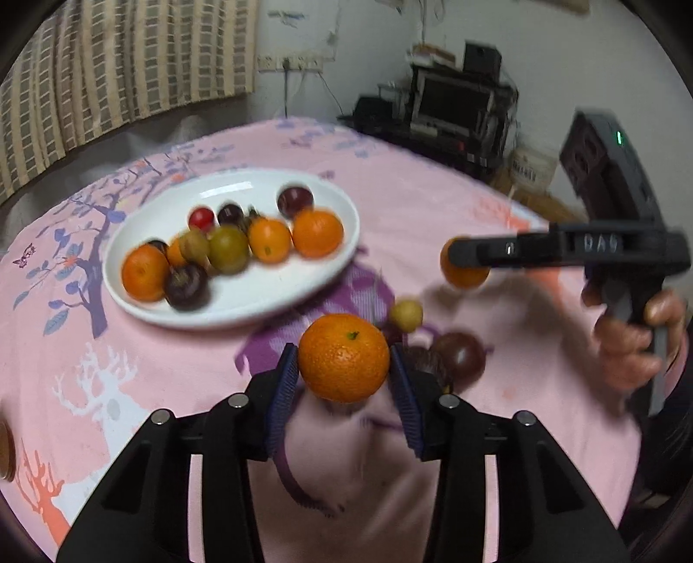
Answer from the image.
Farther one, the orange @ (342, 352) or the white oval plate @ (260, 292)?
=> The white oval plate
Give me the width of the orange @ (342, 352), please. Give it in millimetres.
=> Approximately 40 millimetres
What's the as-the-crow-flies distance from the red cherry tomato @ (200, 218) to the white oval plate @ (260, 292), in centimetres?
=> Approximately 11.5 centimetres
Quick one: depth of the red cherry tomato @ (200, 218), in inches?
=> Approximately 9.4 inches
